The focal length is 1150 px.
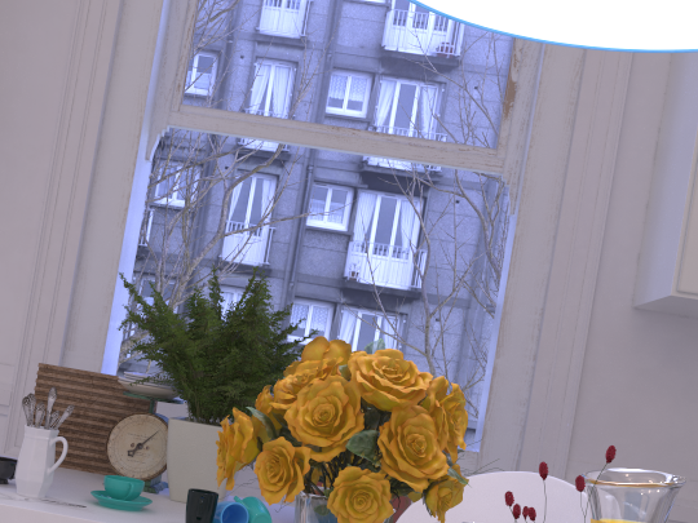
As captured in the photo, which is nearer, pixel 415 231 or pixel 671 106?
pixel 671 106

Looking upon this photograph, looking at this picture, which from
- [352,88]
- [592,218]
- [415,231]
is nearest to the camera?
[592,218]

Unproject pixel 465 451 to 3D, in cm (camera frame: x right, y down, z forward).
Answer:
(30, 49, 298)

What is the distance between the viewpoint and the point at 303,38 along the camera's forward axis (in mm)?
3220

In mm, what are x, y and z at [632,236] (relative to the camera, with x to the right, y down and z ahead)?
(719, -59, 2992)

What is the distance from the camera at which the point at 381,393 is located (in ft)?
3.20

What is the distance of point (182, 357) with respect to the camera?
94.0 inches

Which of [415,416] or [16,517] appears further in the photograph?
[16,517]

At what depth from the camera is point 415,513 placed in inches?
69.7

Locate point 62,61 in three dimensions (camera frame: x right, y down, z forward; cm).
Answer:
(-77, -54, 308)

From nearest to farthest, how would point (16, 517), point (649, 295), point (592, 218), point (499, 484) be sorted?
point (499, 484)
point (16, 517)
point (649, 295)
point (592, 218)

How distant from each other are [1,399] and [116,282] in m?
0.44

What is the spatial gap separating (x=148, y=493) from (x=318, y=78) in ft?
4.32

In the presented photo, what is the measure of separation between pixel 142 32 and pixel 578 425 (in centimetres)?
155

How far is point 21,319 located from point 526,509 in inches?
94.1

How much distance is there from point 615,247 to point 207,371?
117 cm

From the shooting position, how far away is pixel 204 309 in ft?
7.58

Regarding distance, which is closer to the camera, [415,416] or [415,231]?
[415,416]

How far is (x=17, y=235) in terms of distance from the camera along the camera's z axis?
9.93ft

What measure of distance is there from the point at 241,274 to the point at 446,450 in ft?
17.6

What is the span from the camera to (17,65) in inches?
121

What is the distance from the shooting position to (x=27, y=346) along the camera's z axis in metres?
2.99

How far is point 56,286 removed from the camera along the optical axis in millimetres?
3007
